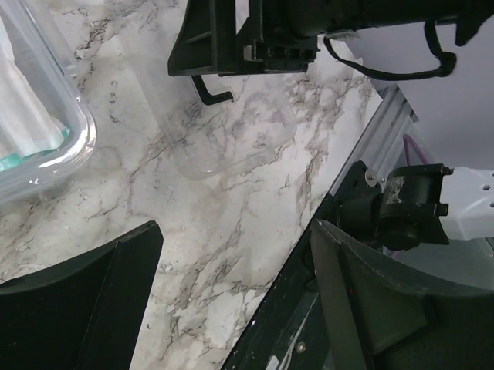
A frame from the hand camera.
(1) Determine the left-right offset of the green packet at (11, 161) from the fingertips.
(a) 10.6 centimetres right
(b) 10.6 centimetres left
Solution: (b)
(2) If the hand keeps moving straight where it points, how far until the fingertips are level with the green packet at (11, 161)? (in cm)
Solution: 2.1 centimetres.
